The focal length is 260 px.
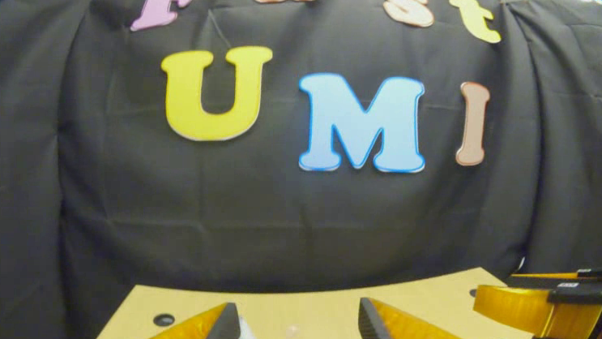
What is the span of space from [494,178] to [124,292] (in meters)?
1.329

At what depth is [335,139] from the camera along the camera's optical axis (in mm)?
642

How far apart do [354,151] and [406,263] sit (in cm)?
42.6

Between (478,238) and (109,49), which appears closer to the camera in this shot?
(109,49)

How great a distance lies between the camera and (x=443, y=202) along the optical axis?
68.8cm

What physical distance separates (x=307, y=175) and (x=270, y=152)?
113mm

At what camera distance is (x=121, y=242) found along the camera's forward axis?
60.1 centimetres

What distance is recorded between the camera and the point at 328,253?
665 mm

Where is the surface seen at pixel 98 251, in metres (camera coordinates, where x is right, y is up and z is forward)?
(-0.649, -0.277, 0.589)

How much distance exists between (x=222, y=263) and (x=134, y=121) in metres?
0.515

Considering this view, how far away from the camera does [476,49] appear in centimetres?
60.1

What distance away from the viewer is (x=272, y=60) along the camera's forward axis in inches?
24.03

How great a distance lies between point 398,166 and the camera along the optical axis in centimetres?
66.0

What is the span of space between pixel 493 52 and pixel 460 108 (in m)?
0.325

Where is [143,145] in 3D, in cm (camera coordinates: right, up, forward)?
(-42.3, 8.2, 59.9)

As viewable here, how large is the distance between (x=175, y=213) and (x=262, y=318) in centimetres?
37.6

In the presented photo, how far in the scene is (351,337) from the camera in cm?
41.2

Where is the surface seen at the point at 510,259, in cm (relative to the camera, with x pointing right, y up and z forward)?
(89.0, -40.6, 74.8)

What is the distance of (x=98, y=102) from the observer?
571 millimetres
